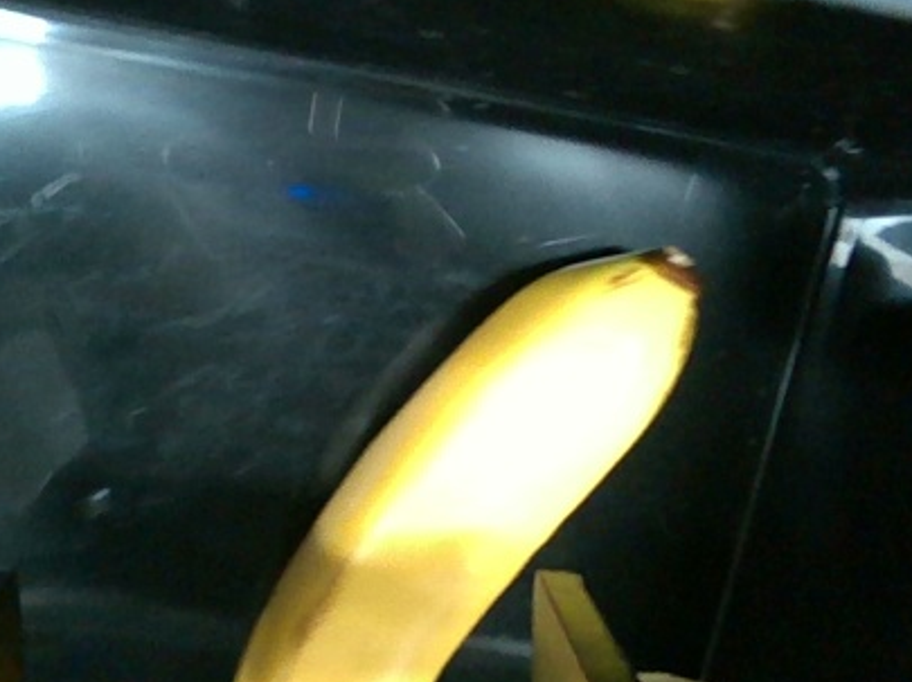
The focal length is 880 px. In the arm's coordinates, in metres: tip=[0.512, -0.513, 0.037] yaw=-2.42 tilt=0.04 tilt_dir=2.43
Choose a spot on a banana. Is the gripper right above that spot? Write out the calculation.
Banana: at (449, 530)
Going straight down, the gripper lands at: (279, 592)
Gap right in the image: about 0.032 m
Gap up in the image: about 0.017 m
Image right, in the arm's axes = (cos(yaw), sin(yaw)) = (cos(-2.42), sin(-2.42)) = (-0.751, -0.661)
Image up, in the arm's axes = (-sin(yaw), cos(yaw)) = (0.661, -0.751)
Move = gap right * image right + gap up * image up = 0.032 * (-0.751, -0.661) + 0.017 * (0.661, -0.751) = (-0.013, -0.034) m
Goal = tip + move = (0.512, -0.513) + (-0.013, -0.034) = (0.499, -0.547) m
Length of the move = sqrt((-0.013)^2 + (-0.034)^2) = 0.036 m
Lined up (within 0.02 m)? 0.036 >= 0.02, so no
